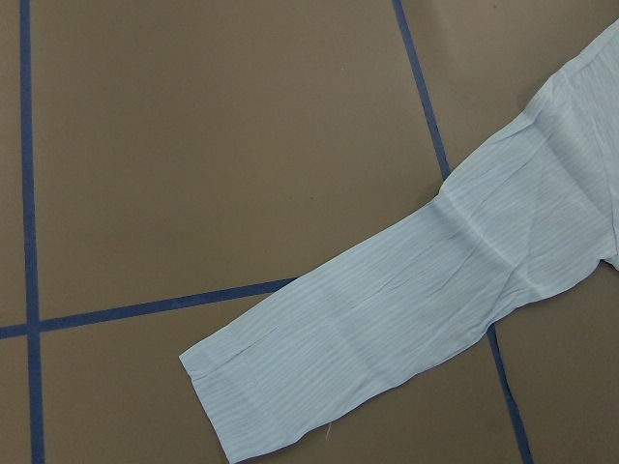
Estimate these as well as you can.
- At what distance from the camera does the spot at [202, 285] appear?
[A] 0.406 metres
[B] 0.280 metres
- [A] 0.406 metres
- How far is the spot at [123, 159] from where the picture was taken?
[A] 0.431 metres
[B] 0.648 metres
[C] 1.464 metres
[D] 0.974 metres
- [A] 0.431 metres
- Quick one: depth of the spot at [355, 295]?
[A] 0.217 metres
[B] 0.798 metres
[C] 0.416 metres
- [C] 0.416 metres
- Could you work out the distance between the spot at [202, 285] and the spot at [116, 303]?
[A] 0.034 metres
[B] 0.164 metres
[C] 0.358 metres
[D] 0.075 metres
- [D] 0.075 metres
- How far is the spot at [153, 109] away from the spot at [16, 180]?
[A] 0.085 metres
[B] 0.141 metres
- [B] 0.141 metres
